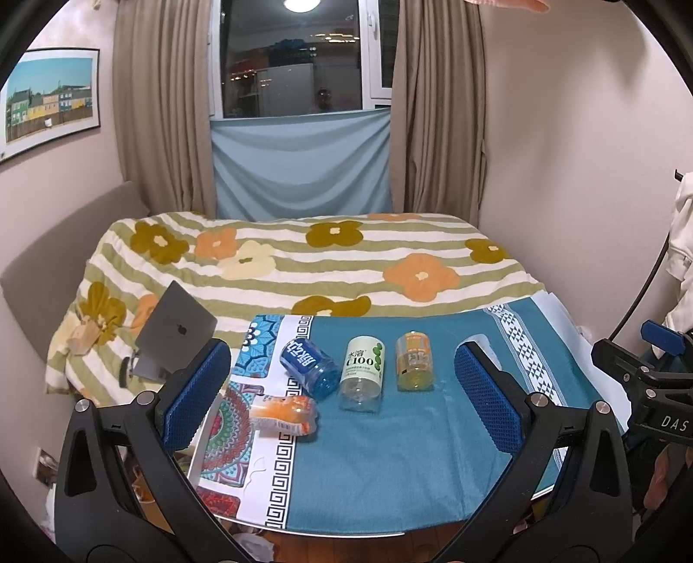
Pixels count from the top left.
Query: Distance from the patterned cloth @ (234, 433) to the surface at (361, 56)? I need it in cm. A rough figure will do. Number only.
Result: 177
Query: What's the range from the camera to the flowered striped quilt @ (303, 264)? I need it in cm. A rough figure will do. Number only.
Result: 105
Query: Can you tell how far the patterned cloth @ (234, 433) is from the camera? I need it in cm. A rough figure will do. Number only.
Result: 32
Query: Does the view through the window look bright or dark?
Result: Dark, as if at night
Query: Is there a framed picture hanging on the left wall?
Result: Yes, a framed picture hangs on the left wall.
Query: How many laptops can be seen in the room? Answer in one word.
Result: One
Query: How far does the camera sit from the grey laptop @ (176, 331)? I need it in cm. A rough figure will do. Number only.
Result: 63
